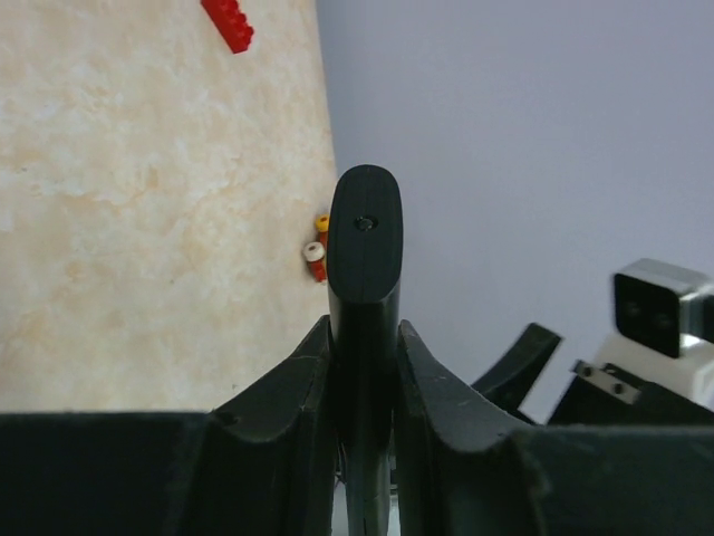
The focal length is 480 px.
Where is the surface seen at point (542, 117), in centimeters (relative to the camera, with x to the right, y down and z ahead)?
(29.2, -23.6, 75.0)

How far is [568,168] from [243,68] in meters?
0.50

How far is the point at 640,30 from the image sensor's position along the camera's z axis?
0.69 metres

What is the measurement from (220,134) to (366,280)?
18.17 inches

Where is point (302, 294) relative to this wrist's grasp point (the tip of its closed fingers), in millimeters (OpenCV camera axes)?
(-75, 16, 506)

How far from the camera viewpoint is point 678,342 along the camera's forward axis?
0.24 m

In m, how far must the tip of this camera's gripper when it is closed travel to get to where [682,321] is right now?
0.18

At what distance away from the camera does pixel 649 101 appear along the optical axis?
697 mm

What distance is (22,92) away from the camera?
0.31m

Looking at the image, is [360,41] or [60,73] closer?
[60,73]

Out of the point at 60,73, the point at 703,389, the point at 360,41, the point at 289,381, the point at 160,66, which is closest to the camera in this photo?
the point at 289,381

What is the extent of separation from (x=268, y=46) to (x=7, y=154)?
402mm

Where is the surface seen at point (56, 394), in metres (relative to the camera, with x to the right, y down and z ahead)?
(-0.197, 0.083, 0.315)

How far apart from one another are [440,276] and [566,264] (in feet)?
0.68

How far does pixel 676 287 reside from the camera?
0.23 m

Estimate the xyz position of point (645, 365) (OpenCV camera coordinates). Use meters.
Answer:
(0.153, 0.052, 0.252)

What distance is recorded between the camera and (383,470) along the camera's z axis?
139 mm

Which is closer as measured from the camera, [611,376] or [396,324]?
[396,324]

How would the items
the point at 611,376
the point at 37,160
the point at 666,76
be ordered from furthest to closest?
1. the point at 666,76
2. the point at 37,160
3. the point at 611,376

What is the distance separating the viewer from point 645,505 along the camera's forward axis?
3.1 centimetres

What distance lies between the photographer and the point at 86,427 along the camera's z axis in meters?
0.04

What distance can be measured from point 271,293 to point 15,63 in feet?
1.10

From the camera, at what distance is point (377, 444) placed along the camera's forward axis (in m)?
0.13

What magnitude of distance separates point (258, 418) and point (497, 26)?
32.52 inches

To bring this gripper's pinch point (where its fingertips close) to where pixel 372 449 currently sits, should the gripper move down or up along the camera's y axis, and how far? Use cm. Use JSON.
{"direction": "down", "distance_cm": 3.0}

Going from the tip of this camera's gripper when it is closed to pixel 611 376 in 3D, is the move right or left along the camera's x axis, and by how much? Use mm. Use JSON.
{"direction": "right", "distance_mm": 137}

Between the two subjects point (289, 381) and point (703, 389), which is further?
point (703, 389)
